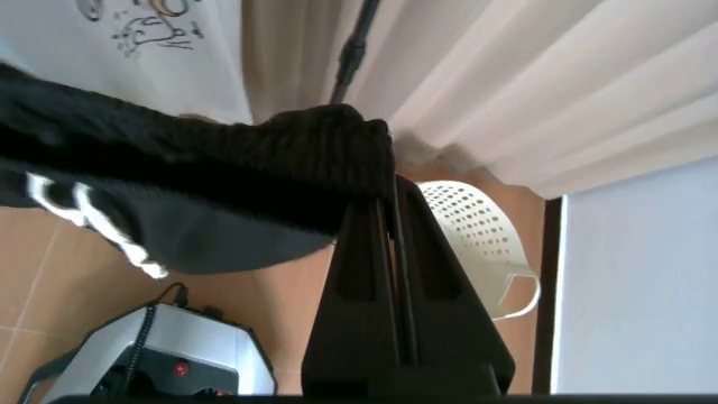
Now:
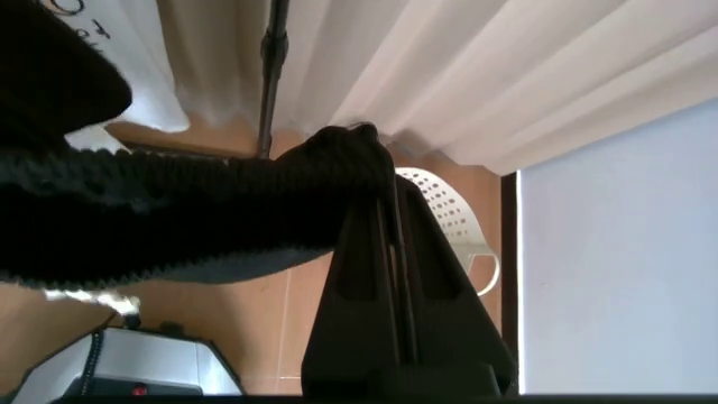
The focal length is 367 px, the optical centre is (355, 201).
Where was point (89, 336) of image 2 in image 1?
[143, 308]
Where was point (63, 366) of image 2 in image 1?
[119, 333]
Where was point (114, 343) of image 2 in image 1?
[165, 318]
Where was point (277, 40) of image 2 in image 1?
[356, 48]
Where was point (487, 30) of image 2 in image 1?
[550, 51]
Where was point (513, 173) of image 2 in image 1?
[559, 197]
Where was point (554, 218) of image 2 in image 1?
[601, 246]
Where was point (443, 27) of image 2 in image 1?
[506, 46]
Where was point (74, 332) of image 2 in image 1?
[130, 303]
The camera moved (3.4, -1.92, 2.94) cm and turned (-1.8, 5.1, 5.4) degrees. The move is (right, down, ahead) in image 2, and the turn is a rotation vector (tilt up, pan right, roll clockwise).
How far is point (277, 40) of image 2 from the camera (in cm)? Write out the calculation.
In image 1: (356, 48)
Lens distortion: small
Corrected for the turn = (356, 48) rotated by (1.8, -5.1, -5.4) degrees = (308, 36)
Disparity in x = 308 - 277 = 31 px
Pixels from centre = 308 - 355 = -47 px
Depth = (focal length * move right - pixels from centre * move ahead) / disparity = (367 * 3.4 - (-47) * 2.94) / 31 = (1247.8 - (-138.18)) / 31 = 1385.98 / 31 = 44.7 cm
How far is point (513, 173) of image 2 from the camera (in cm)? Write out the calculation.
In image 1: (559, 197)
Lens distortion: small
Corrected for the turn = (559, 197) rotated by (1.8, -5.1, -5.4) degrees = (517, 169)
Disparity in x = 517 - 513 = 4 px, too small to triangulate
Depth ~ 146.2 cm
